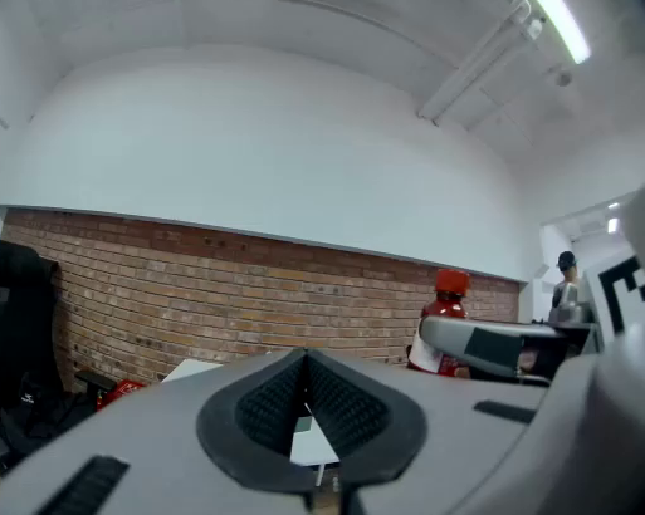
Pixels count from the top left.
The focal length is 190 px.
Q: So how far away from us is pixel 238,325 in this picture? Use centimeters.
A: Around 88.0 centimeters
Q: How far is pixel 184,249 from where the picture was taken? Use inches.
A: Around 33.5 inches
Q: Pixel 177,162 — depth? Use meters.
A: Around 0.770 meters
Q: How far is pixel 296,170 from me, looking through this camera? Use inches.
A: Around 37.9 inches
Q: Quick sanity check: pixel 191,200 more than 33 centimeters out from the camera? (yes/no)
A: Yes
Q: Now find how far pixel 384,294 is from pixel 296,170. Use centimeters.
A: Around 90.2 centimeters
